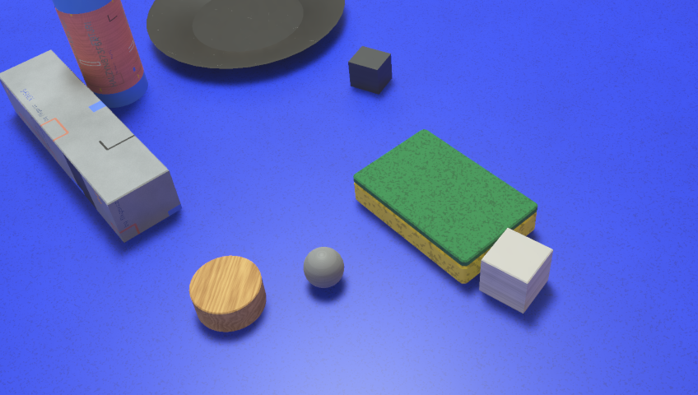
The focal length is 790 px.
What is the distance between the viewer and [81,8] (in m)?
0.601

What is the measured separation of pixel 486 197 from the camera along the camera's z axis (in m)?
0.532

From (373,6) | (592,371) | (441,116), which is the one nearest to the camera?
(592,371)

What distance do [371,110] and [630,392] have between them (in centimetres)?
30.0

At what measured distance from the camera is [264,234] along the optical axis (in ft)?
1.834

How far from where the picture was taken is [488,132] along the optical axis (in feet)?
2.013

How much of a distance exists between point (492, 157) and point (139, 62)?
30.8 centimetres

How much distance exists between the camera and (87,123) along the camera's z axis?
0.595 meters

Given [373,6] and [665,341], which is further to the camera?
[373,6]

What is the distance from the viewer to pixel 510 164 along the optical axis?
23.11 inches

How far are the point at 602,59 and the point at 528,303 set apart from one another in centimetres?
26.9

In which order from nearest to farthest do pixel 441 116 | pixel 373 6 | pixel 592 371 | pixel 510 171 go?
1. pixel 592 371
2. pixel 510 171
3. pixel 441 116
4. pixel 373 6

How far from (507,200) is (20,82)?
1.312 feet

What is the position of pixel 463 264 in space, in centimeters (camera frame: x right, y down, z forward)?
(7.3, 4.3, 49.8)

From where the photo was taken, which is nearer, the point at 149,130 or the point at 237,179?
the point at 237,179

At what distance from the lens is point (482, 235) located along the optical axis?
0.509 meters

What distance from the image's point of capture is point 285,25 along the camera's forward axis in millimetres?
730

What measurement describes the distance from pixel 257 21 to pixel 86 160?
24.3cm

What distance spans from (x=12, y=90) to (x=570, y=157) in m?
0.442

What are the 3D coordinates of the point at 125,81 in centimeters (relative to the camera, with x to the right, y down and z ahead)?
(-18.7, -9.7, 65.8)

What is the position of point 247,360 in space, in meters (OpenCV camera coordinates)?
(-0.063, 0.101, 0.488)

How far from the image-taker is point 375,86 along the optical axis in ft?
2.137
